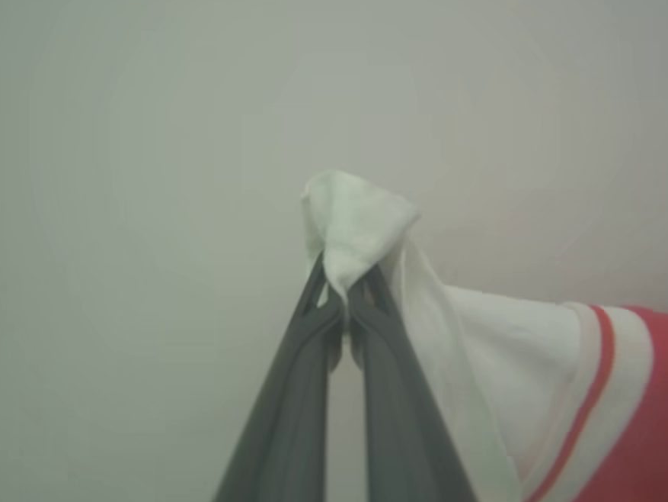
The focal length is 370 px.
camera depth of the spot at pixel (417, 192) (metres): 0.273
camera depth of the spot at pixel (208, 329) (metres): 0.311
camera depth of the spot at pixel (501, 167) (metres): 0.265
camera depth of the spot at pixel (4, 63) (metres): 0.269
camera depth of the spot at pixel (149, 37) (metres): 0.260
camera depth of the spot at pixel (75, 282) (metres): 0.305
